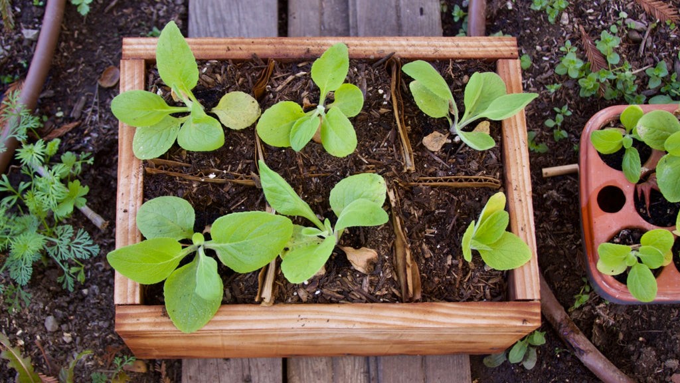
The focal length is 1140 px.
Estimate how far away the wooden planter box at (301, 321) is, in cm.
101.1
